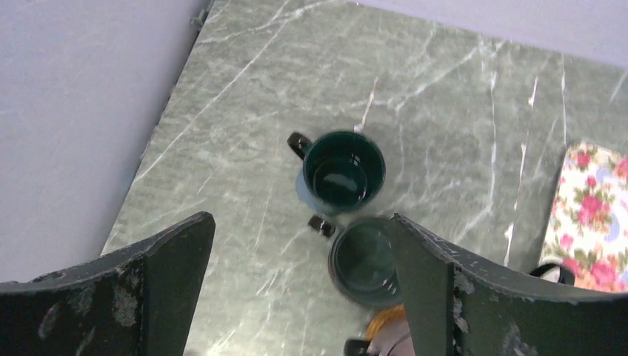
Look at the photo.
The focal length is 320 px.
the dark green cup located at (344, 170) left-right offset from the fingertips: 5 centimetres right
the dark green cup located at (344, 170) approach depth from the jaw tips: 20 centimetres
